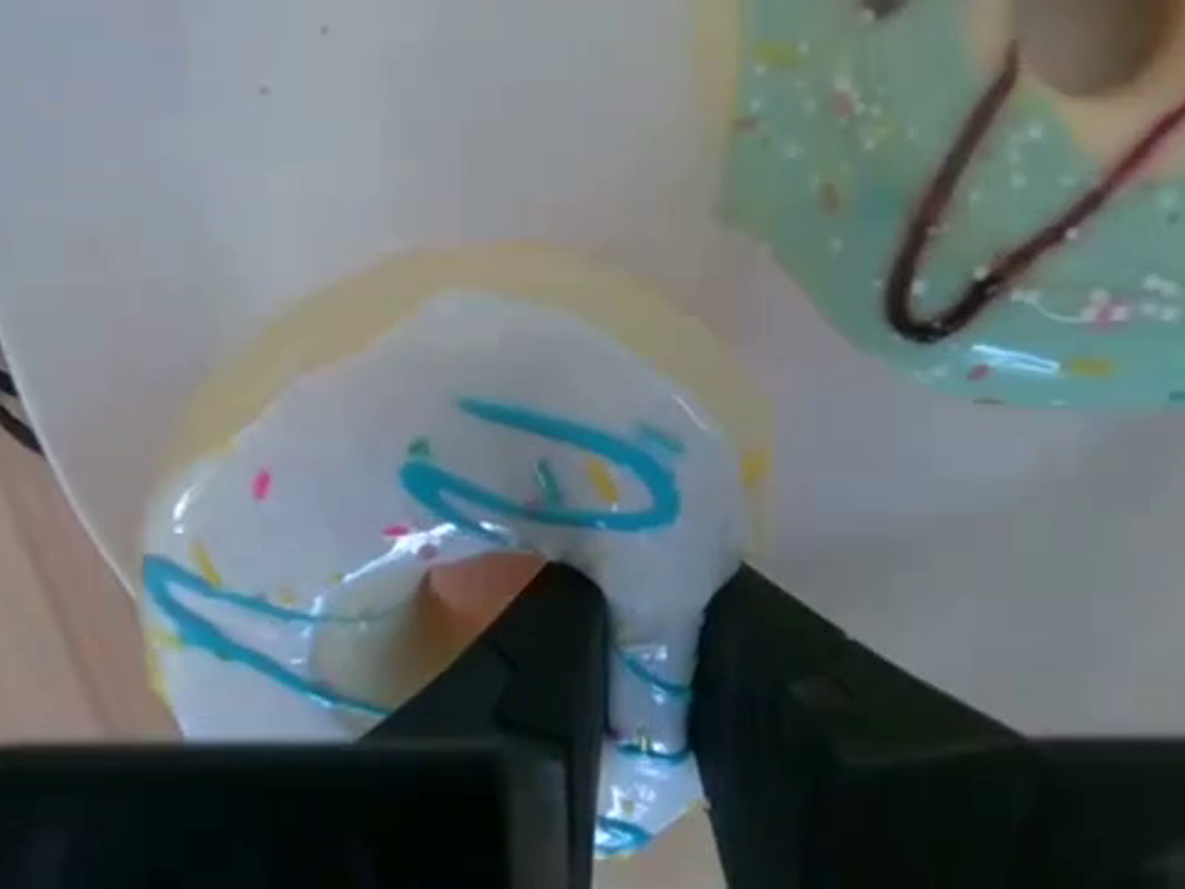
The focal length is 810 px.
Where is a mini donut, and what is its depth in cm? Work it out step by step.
Pixel: (1080, 250)
Edge pixels: (1046, 77), (1046, 403)
Size in pixels = 403 - 77 = 326 px
Physical size ≈ 3.1 cm
Distance = focal length · physical size / size in pixels = 810 · 3.1 / 326 = 7.7 cm
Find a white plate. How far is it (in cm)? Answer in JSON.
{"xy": [1102, 566], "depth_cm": 10.1}
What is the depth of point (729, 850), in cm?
8.5
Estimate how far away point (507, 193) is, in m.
0.118
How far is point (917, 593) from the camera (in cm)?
11.4
